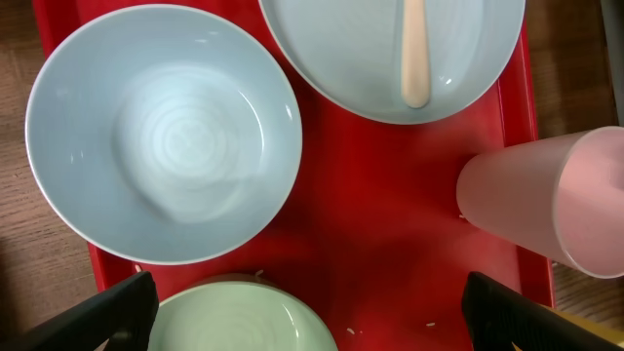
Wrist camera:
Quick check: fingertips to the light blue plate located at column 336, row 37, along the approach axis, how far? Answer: About 15.3cm.
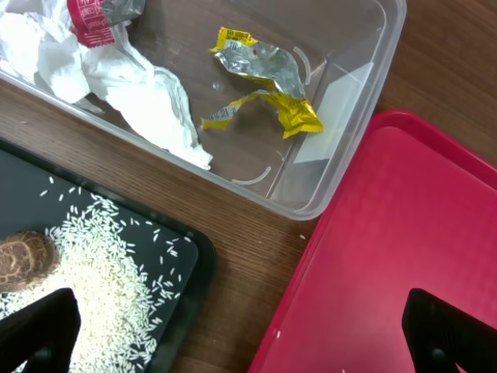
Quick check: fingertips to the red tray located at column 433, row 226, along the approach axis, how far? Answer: About 22.2cm.
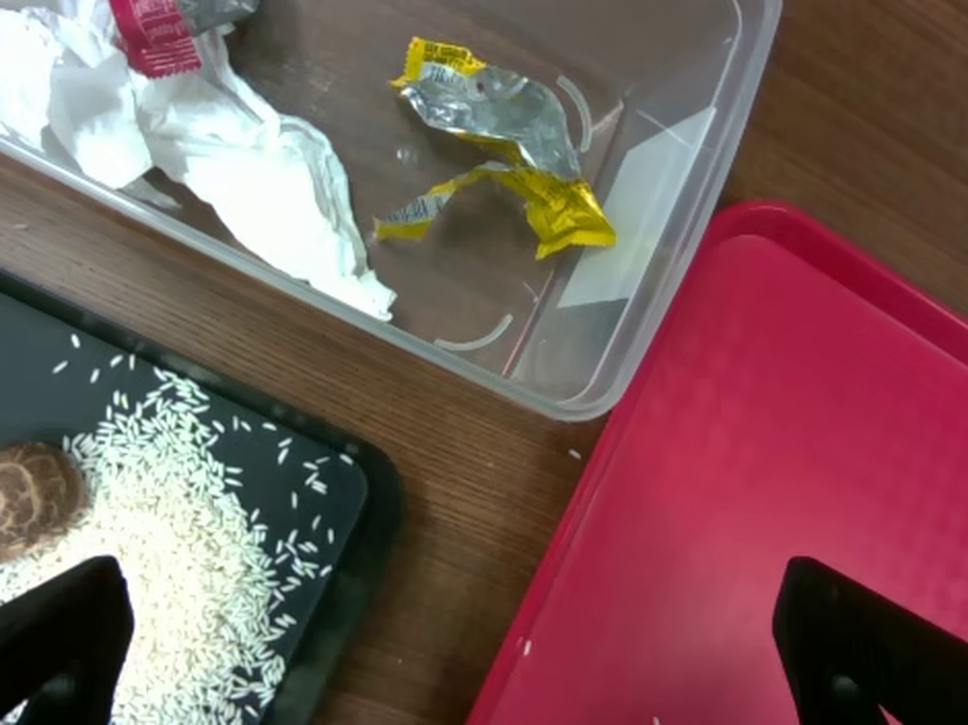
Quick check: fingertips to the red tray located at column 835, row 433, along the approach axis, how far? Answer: About 22.2cm.
